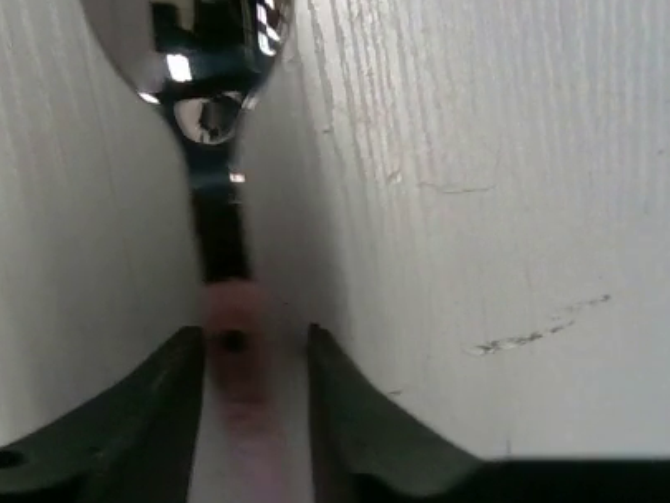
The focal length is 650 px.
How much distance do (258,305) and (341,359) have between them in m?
0.033

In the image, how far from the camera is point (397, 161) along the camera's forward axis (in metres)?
0.142

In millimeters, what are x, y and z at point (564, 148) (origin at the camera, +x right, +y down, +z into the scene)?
(50, -22, 146)

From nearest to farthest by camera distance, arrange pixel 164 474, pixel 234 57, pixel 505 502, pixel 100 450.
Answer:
pixel 505 502, pixel 100 450, pixel 164 474, pixel 234 57

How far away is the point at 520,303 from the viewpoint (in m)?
0.153

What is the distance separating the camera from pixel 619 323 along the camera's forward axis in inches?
6.18

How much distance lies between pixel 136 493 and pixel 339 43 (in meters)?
0.096

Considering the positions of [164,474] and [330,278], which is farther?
[330,278]

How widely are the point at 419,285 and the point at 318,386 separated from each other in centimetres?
4.5

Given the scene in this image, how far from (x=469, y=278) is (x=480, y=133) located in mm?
32

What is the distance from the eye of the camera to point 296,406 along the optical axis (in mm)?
152

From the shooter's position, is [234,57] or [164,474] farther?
[234,57]

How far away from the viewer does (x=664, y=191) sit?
151 millimetres

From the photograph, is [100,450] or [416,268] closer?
[100,450]

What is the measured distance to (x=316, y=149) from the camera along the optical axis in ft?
0.458

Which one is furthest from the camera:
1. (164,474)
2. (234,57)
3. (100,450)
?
(234,57)

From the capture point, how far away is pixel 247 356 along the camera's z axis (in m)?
0.148

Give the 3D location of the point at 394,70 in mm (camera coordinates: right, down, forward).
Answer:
(12, -38, 138)

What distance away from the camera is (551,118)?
0.144 meters

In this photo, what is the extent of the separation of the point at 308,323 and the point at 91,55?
74 millimetres

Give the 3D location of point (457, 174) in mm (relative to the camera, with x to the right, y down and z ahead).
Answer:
(26, -17, 144)

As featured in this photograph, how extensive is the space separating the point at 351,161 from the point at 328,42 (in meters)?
0.025

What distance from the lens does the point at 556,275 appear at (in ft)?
0.500
